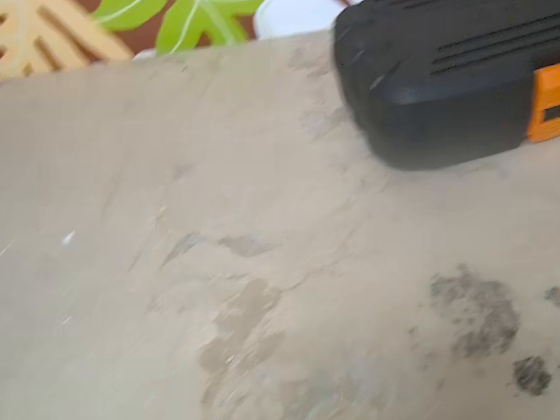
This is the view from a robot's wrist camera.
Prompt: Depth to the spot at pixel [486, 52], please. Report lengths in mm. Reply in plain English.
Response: Estimated at 278 millimetres.

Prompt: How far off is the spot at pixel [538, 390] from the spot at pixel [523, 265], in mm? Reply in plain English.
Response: Straight line: 72 millimetres.

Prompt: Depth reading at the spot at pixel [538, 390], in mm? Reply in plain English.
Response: The spot at pixel [538, 390] sits about 202 millimetres away.

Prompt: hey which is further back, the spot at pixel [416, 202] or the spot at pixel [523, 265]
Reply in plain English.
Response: The spot at pixel [416, 202] is further away.

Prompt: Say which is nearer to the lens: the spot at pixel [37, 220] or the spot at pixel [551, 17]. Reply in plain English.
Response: The spot at pixel [551, 17], by the look of it.

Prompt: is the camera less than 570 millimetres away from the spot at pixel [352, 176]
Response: yes

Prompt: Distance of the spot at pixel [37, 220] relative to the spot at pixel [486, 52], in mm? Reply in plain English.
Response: approx 333 millimetres

